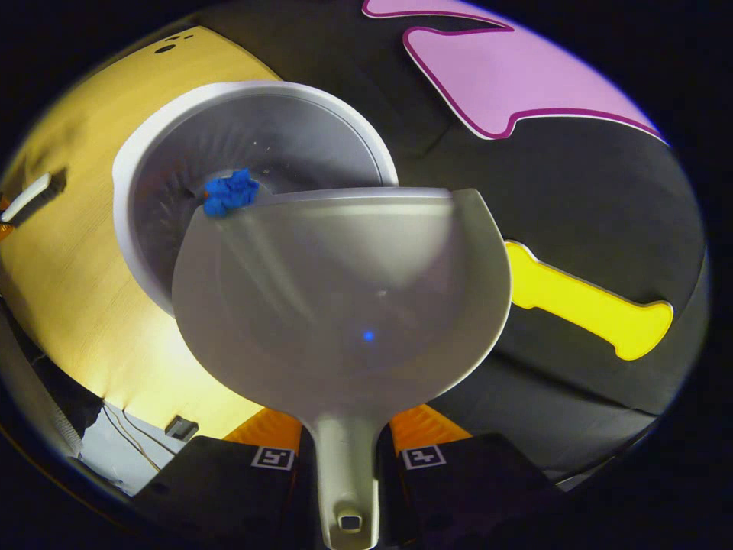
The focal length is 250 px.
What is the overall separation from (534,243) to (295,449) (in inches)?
12.82

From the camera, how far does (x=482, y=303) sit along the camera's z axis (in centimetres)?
14.5

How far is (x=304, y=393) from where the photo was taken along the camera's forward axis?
0.118 metres

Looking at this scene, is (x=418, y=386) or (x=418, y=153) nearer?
(x=418, y=386)

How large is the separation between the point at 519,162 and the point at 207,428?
745 millimetres

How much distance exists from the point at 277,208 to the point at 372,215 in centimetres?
6.8

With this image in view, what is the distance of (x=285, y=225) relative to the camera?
16.3 centimetres

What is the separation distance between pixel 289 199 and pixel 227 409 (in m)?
0.512

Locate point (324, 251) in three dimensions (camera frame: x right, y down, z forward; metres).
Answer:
(-0.029, -0.018, 0.167)

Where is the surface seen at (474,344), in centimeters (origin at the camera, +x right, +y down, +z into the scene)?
(6.4, 4.5, 12.8)

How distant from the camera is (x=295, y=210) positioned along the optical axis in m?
0.163

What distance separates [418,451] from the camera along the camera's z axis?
6.5 cm

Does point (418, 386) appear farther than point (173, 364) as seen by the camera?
No

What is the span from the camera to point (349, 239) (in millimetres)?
168

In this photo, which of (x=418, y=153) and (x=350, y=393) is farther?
(x=418, y=153)

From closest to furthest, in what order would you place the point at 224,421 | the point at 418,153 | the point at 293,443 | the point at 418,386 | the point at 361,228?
the point at 293,443
the point at 418,386
the point at 361,228
the point at 418,153
the point at 224,421

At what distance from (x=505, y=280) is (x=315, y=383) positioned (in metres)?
0.137

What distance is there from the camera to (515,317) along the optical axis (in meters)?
0.421

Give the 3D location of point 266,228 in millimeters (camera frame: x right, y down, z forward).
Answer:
(-71, -39, 161)

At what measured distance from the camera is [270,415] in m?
0.096

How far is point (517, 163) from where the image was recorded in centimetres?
18.5

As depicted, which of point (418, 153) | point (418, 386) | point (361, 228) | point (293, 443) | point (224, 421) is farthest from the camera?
point (224, 421)

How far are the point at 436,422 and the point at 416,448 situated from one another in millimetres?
27
